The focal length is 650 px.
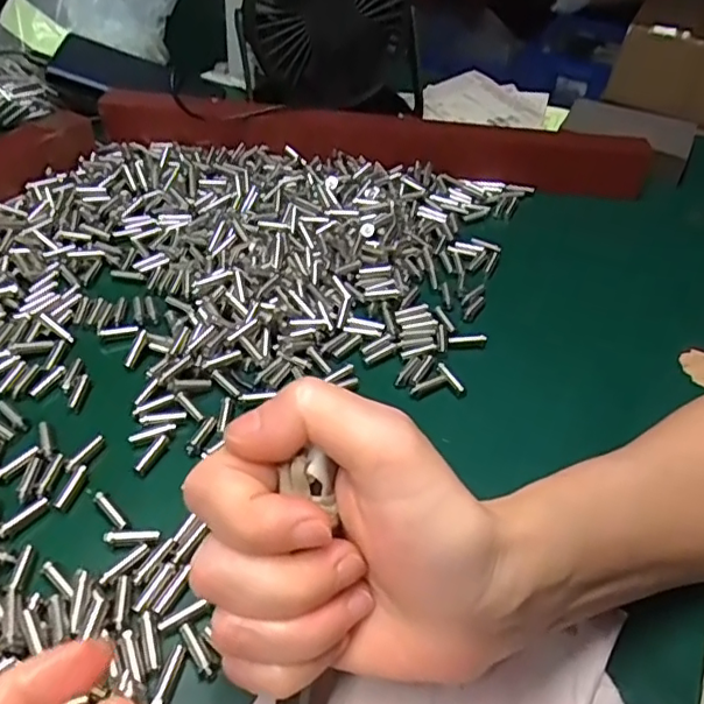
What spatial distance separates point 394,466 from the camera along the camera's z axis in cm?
16.8

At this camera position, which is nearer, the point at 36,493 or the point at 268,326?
the point at 36,493

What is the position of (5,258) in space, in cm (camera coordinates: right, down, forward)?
(-20.1, -5.4, 37.9)

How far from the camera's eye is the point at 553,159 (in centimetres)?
46.0

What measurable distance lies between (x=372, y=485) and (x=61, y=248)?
0.29m

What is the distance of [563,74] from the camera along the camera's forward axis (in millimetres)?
1900

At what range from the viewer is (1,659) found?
0.22m

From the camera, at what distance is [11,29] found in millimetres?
508

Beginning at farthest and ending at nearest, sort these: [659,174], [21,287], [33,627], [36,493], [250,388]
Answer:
[659,174] > [21,287] > [250,388] > [36,493] > [33,627]

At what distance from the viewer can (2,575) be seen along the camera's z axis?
24.6cm

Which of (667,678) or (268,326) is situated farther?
(268,326)

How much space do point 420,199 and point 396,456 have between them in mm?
320

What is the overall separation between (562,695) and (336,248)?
0.27 metres

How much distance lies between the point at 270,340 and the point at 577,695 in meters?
0.21

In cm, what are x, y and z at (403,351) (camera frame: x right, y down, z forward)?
(2.7, 0.0, 34.4)

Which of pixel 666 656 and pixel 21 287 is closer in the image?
pixel 666 656

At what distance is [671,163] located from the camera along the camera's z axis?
46.8cm

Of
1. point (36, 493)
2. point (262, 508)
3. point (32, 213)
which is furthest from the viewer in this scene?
point (32, 213)

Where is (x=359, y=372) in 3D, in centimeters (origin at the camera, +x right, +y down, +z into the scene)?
(0.4, 1.0, 33.4)

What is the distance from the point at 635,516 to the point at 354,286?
0.22m

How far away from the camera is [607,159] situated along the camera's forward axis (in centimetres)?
45.0

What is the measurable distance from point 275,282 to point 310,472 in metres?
0.20

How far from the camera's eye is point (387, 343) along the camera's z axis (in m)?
0.35
